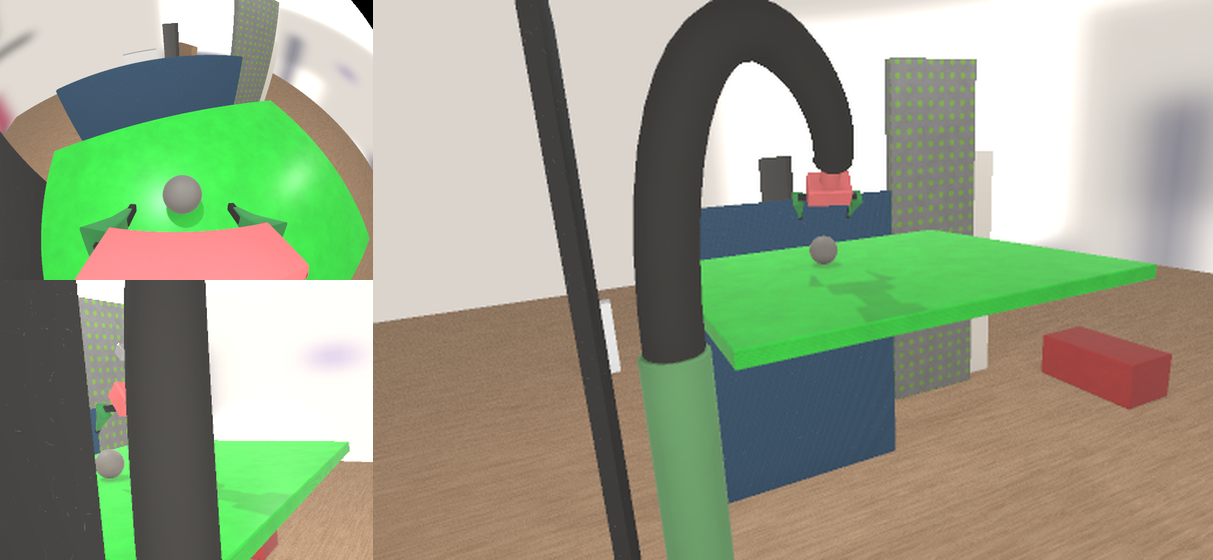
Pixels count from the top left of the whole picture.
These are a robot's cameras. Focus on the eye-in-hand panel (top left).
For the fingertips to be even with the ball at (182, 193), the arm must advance 64 mm.
